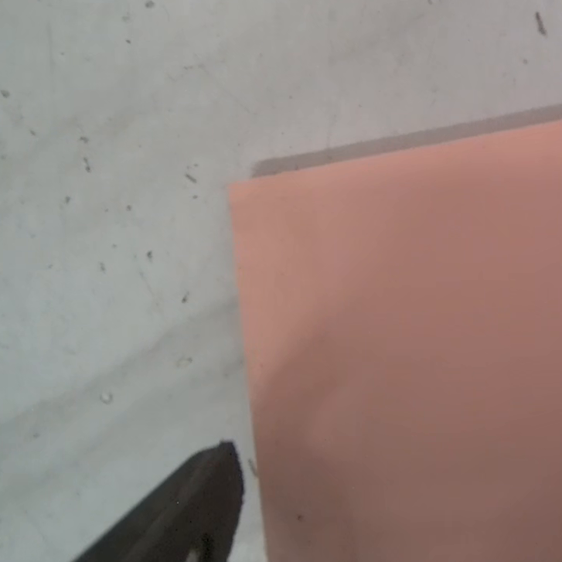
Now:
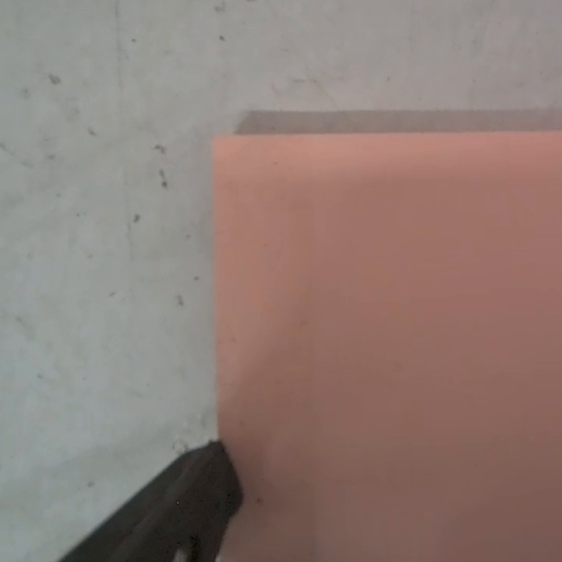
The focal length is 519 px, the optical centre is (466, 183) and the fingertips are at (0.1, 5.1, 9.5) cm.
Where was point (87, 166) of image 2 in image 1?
[30, 161]
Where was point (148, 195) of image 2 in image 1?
[75, 180]
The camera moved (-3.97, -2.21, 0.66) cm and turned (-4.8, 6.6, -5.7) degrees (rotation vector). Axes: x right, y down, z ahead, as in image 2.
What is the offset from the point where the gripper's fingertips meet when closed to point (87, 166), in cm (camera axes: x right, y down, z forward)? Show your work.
In image 1: (30, 161)
Lens distortion: small
Corrected for the turn = (30, 161) rotated by (4.8, -6.6, 5.7) degrees = (-82, 60)
Shift in x = -82 - 87 = -169 px
Pixels from centre = -82 - 466 = -548 px
Depth = (focal length × move right - pixels from centre × move ahead) / shift = (519 × (-3.97) - (-548) × 0.66) / (-169) = (-2060.43 - (-361.68)) / (-169) = -1698.75 / (-169) = 10.1 cm
Right of the camera = (x - centre x) × depth / focal length = (87 - 466) × 10.1 / 519 = -7.4 cm
Down from the camera = (y - centre y) × depth / focal length = (166 - 183) × 10.1 / 519 = -0.3 cm
Offset = (right, down, depth) - fingertips = (-7.4, -0.3, 10.1) - (0.1, 5.1, 9.5) = (-7.5, -5.4, 0.6) cm
Between the fingers? no
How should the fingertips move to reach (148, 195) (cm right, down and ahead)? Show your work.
In image 1: (75, 180)
Lens distortion: small
Corrected for the turn = (75, 180) rotated by (4.8, -6.6, 5.7) degrees = (-27, 87)
Shift in x = -27 - 148 = -175 px
Pixels from centre = -27 - 466 = -493 px
Depth = (focal length × move right - pixels from centre × move ahead) / shift = (519 × (-3.97) - (-493) × 0.66) / (-175) = (-2060.43 - (-325.38)) / (-175) = -1735.05 / (-175) = 9.9 cm
Right of the camera = (x - centre x) × depth / focal length = (148 - 466) × 9.9 / 519 = -6.1 cm
Down from the camera = (y - centre y) × depth / focal length = (195 - 183) × 9.9 / 519 = 0.2 cm
Offset = (right, down, depth) - fingertips = (-6.1, 0.2, 9.9) - (0.1, 5.1, 9.5) = (-6.2, -4.9, 0.4) cm
Between the fingers? no
